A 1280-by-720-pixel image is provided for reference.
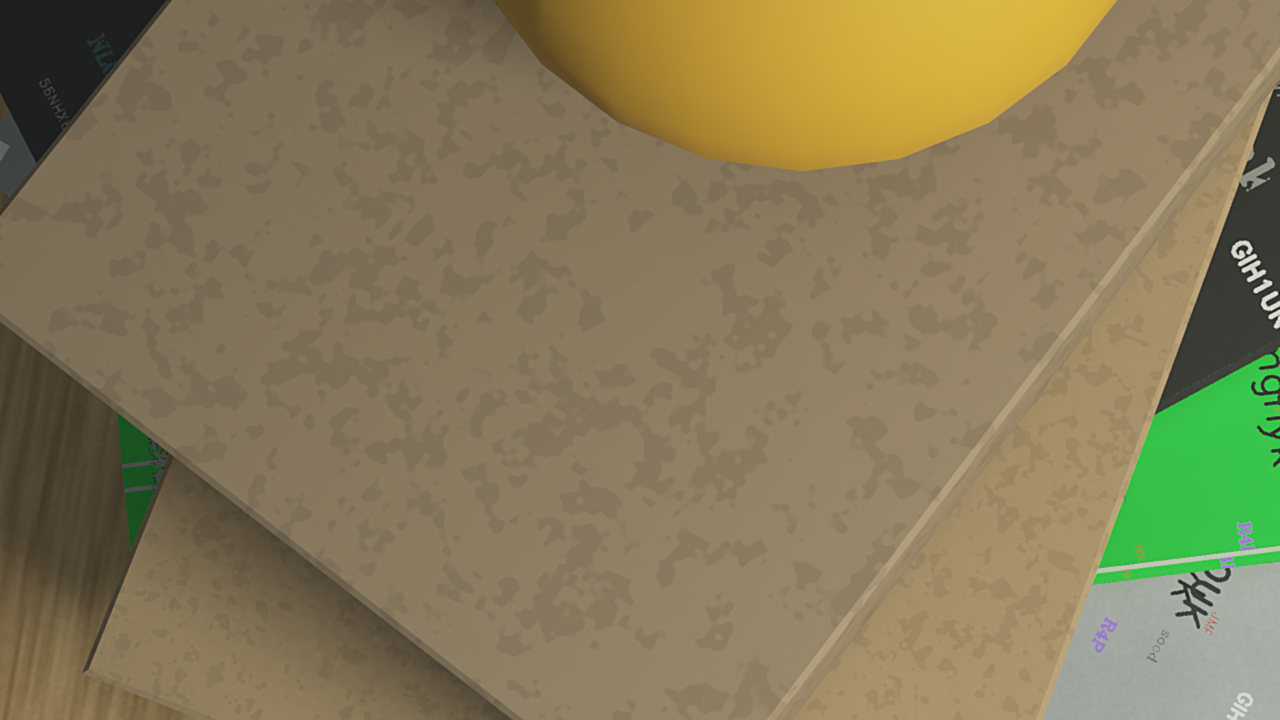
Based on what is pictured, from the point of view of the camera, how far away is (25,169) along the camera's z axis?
0.557 meters

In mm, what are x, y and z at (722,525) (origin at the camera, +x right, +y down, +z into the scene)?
(10, 20, 432)

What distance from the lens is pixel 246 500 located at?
436 millimetres

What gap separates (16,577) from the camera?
576 mm

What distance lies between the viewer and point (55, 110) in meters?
0.513

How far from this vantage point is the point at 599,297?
0.437 metres

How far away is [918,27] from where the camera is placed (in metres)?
0.378

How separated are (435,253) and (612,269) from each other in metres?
0.021

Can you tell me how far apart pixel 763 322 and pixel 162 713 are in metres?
0.174

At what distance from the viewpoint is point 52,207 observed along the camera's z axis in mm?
443

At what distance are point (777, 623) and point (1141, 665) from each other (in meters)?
0.121

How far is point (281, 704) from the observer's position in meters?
0.470

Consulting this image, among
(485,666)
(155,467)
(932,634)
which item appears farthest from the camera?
(155,467)

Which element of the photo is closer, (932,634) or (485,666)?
(485,666)

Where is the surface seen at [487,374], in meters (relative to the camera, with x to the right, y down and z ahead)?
(-0.018, 0.002, 0.436)

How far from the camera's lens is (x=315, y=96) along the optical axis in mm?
443

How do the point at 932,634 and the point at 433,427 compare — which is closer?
the point at 433,427

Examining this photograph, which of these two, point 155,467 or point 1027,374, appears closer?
point 1027,374

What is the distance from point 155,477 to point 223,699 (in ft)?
0.192

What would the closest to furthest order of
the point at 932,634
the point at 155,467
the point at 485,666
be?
the point at 485,666
the point at 932,634
the point at 155,467

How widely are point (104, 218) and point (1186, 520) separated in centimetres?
16.2

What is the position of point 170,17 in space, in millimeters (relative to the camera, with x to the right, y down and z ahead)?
(-57, -42, 445)
